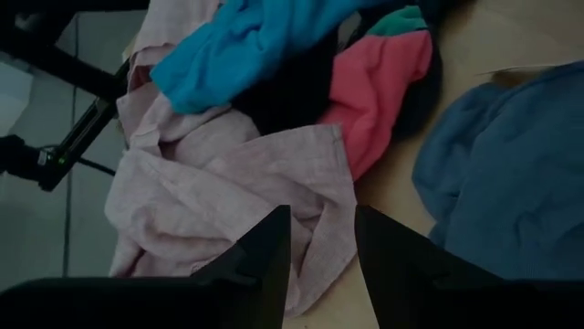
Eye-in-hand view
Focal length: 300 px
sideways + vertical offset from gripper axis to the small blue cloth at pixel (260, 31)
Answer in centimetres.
3.6 cm to the left, 7.2 cm up
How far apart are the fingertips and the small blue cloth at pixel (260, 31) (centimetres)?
15.7 cm
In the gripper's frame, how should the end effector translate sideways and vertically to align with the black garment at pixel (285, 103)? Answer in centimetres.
1.9 cm to the left, 2.1 cm up
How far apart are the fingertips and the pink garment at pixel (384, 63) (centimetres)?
14.3 cm
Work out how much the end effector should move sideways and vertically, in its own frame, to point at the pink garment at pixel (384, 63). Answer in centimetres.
5.2 cm to the right, 5.0 cm up
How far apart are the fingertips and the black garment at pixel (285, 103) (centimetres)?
13.5 cm
